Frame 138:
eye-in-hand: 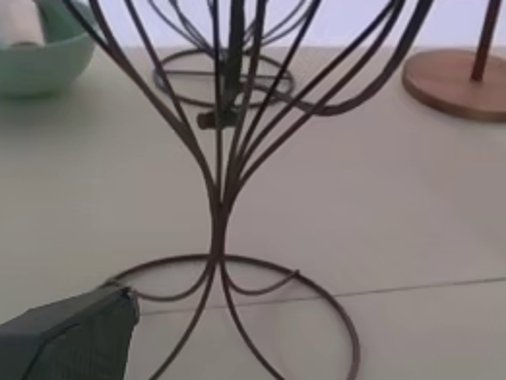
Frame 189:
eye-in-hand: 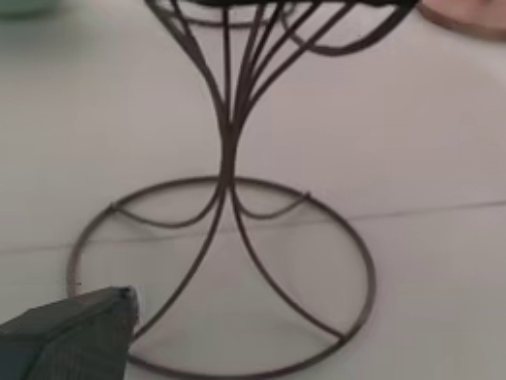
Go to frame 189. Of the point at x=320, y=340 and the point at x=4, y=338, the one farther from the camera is the point at x=320, y=340.
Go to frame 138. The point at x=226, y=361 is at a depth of 13.8 inches.
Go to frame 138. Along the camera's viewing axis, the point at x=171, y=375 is 13.4 inches out.
